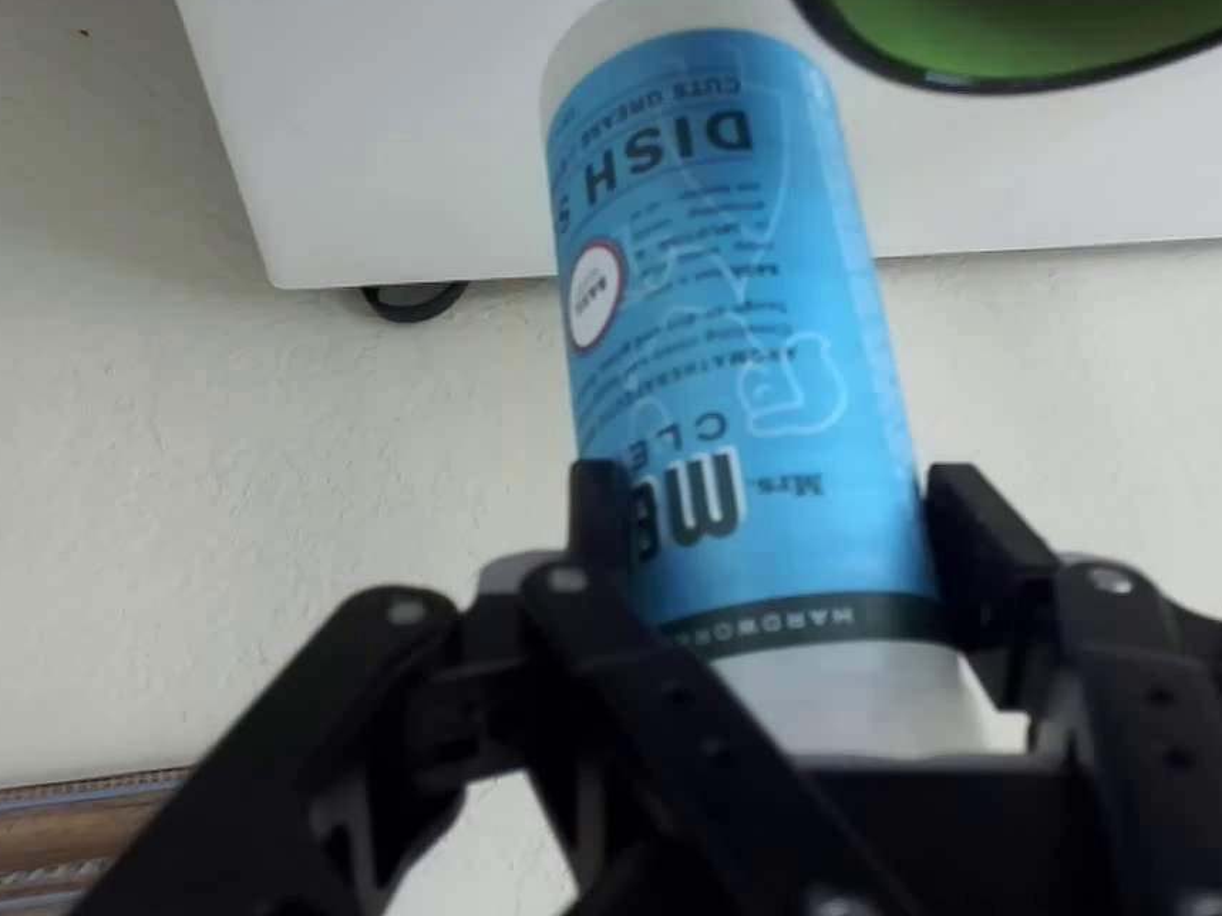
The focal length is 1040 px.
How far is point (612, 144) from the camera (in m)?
0.181
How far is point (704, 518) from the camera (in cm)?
14.9
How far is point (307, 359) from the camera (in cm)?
41.7
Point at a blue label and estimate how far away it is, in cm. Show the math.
Position in the image: (724, 323)
Opposite edges: (571, 377), (883, 321)
Size in the image = sqrt((883 - 571)**2 + (377 - 321)**2) = 317 px
Actual size ~ 5.2 cm
Distance = focal length * actual size / size in the image = 1040 * 5.2 / 317 = 17.1 cm
